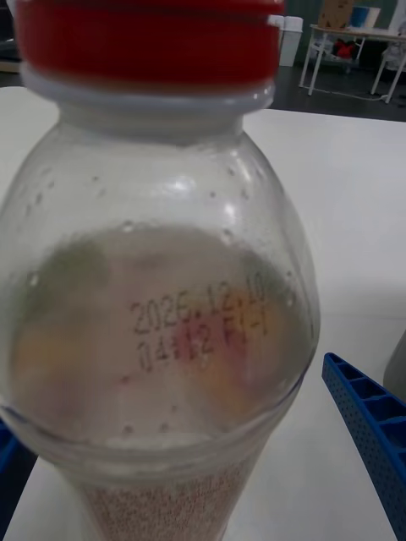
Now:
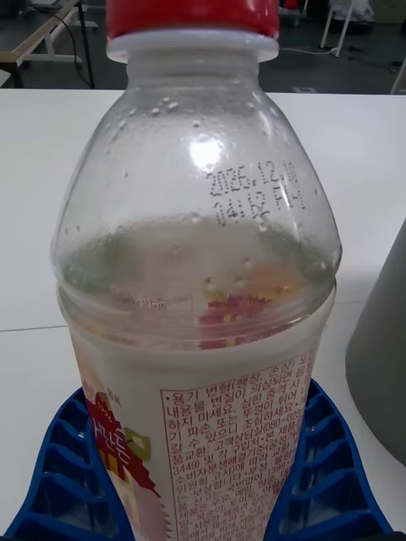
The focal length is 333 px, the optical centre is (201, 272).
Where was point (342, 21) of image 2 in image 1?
[394, 71]
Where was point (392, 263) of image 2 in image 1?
out of view
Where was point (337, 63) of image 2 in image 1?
[385, 109]
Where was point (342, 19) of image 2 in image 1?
[394, 69]
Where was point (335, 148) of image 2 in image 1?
[382, 168]
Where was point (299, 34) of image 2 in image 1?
[350, 80]
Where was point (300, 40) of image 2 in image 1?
[350, 86]
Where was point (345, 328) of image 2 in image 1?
[384, 346]
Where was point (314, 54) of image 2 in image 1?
[363, 99]
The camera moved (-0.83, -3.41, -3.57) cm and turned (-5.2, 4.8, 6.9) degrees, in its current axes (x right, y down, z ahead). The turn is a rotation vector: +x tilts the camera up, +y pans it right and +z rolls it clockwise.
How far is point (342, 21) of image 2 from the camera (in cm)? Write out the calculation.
In image 1: (394, 71)
Lens distortion: small
With the camera's turn undone = (394, 71) rotated by (5.2, -4.8, -6.9) degrees = (342, 16)
Parallax in y = 16 - 21 = -5 px, too small to triangulate
Depth ~ 415.8 cm
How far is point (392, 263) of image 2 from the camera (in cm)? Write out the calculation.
In image 1: out of view, so can't triangulate
Depth ~ 20.3 cm
